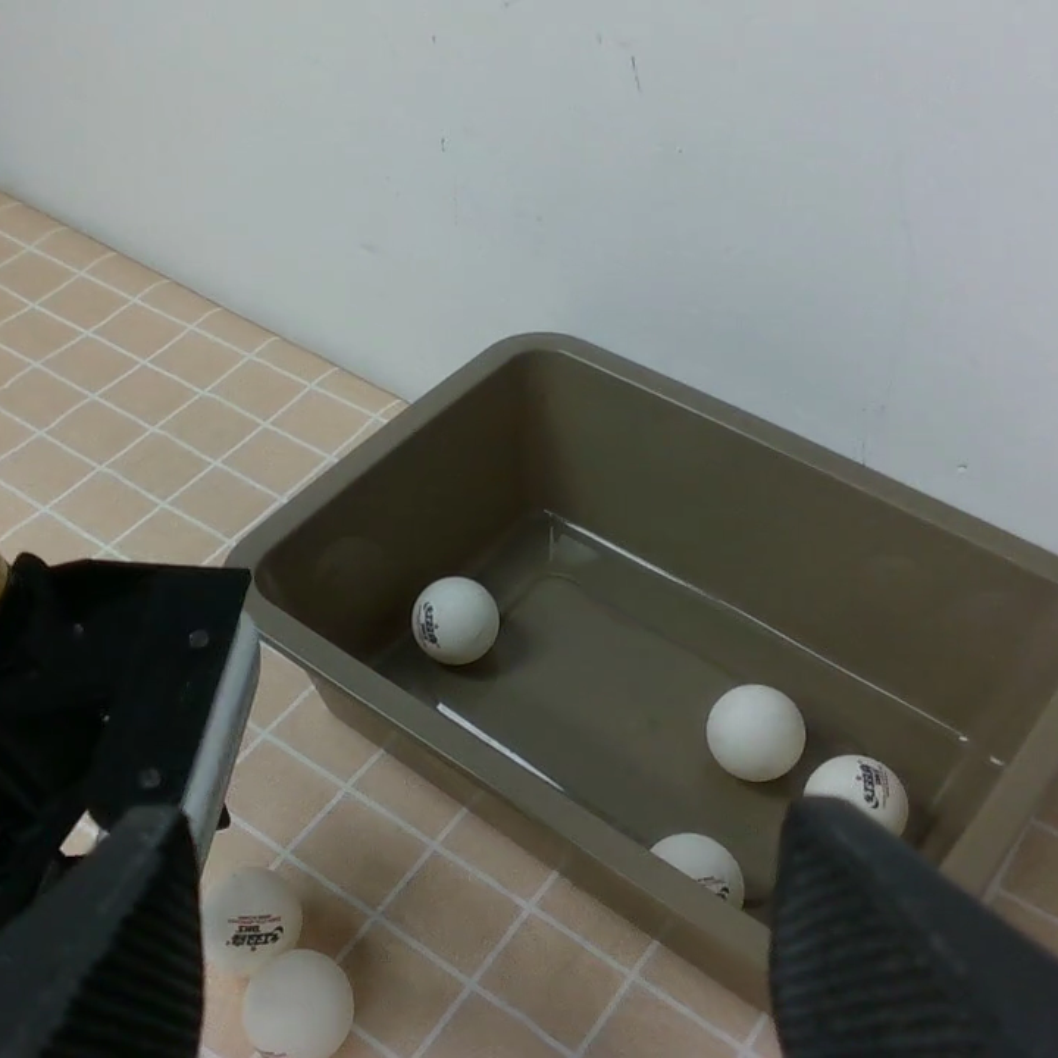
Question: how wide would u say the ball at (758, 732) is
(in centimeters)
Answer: 3.9

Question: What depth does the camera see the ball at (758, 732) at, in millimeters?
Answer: 542

